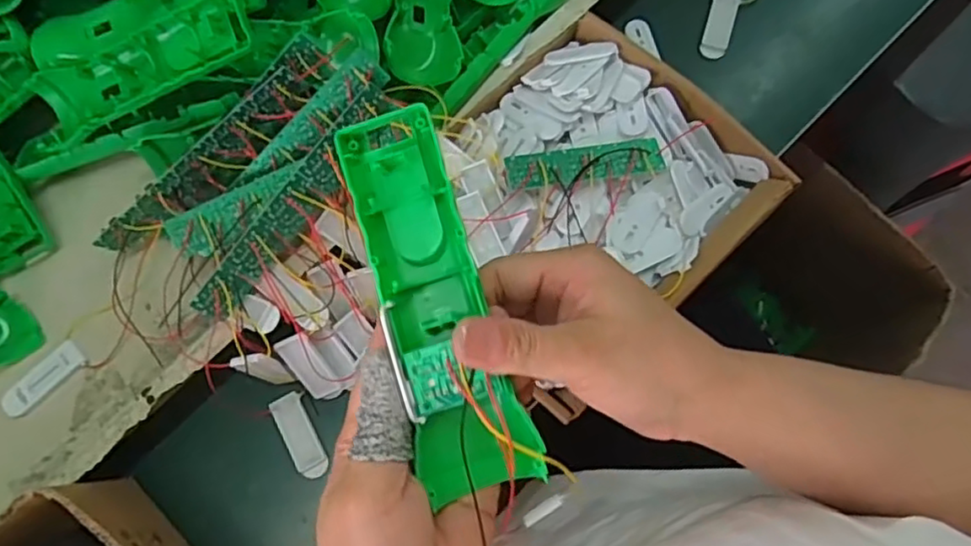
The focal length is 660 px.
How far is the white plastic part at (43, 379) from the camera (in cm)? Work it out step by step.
Opposite edges: (4, 411), (79, 349)
Real size ≈ 6.5 cm
Size in the image = √((79 − 4)² + (411 − 349)²) = 97 px
Distance = focal length × real size ÷ size in the image = 660 × 6.5 ÷ 97 = 44.2 cm
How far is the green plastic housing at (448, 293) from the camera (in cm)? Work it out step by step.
Opposite edges: (364, 121), (488, 486)
Real size ≈ 15.9 cm
Size in the image = √((488 − 364)² + (486 − 121)²) = 385 px
Distance = focal length × real size ÷ size in the image = 660 × 15.9 ÷ 385 = 27.3 cm
